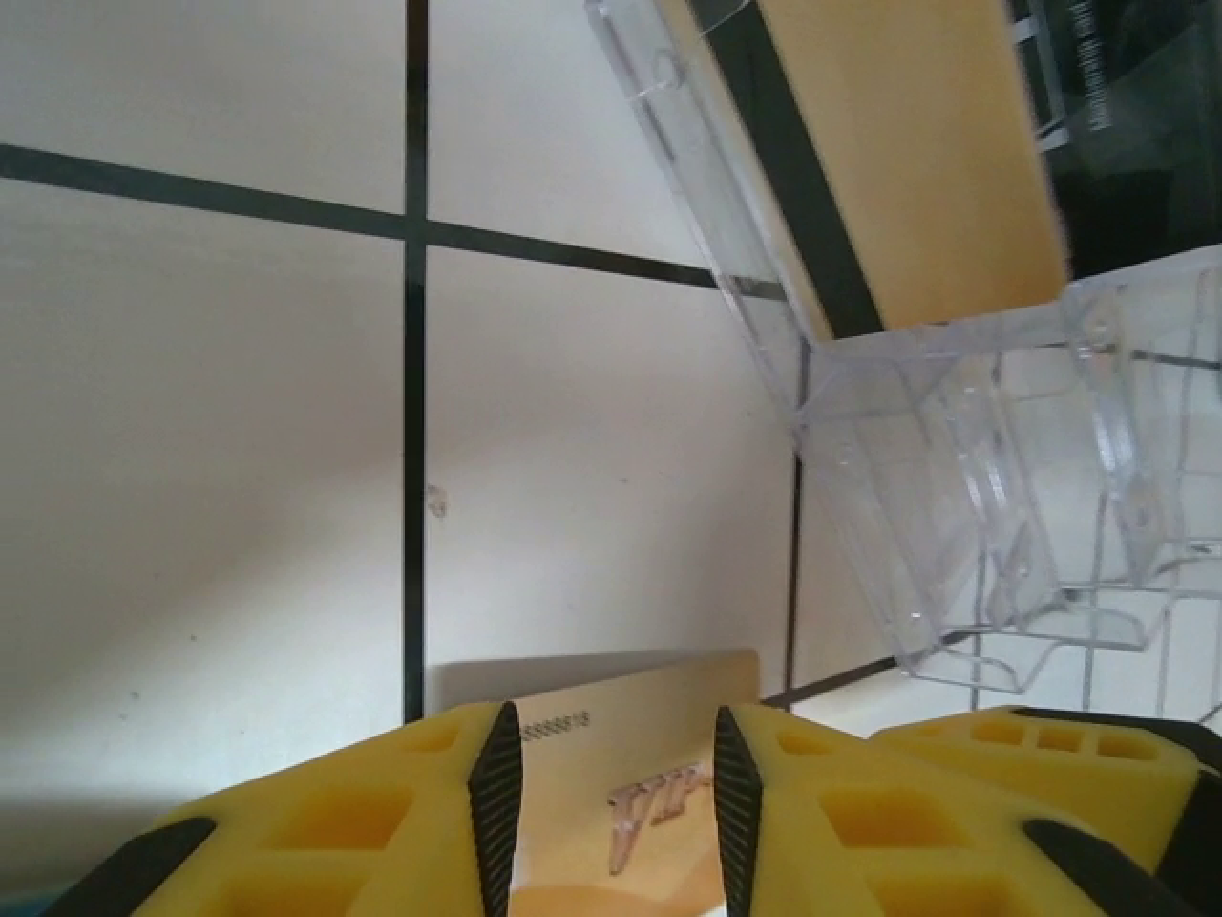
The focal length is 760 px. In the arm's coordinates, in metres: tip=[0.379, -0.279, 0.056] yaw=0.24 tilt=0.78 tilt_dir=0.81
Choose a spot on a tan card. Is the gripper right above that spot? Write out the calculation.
Tan card: pixel (617, 830)
Going straight down, the gripper lands at: (444, 648)
Error right in the picture ~ 0.037 m
Error up in the picture ~ -0.045 m
Picture right, in the arm's axes = (cos(yaw), sin(yaw)) = (cos(0.24), sin(0.24)) = (0.971, 0.238)
Picture up, in the arm's axes = (-sin(yaw), cos(yaw)) = (-0.238, 0.971)
Move = error right * picture right + error up * picture up = 0.037 * (0.971, 0.238) + (-0.045) * (-0.238, 0.971) = (0.047, -0.035) m
Target = tip + move = (0.379, -0.279) + (0.047, -0.035) = (0.426, -0.314) m
Distance to move = sqrt(0.047**2 + (-0.035)**2) = 0.059 m
Lined up (within 0.02 m)? 0.059 >= 0.02, so no
